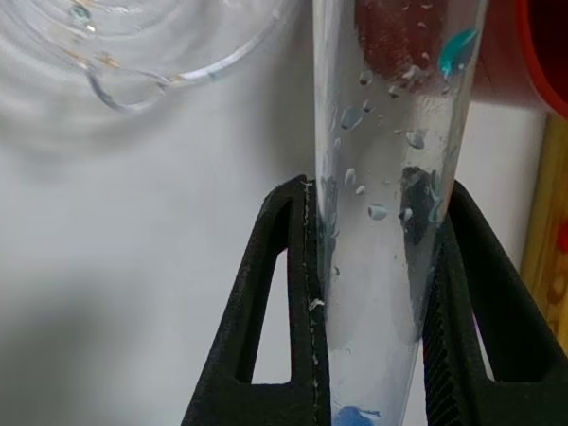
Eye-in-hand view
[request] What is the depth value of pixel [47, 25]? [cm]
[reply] 17.4 centimeters
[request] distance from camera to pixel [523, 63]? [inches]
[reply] 6.1 inches
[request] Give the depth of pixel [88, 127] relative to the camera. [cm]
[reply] 18.7 centimeters
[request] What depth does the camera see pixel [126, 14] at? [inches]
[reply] 7.3 inches
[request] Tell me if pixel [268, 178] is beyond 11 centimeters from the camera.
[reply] yes
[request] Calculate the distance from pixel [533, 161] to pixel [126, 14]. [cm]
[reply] 21.6 centimeters
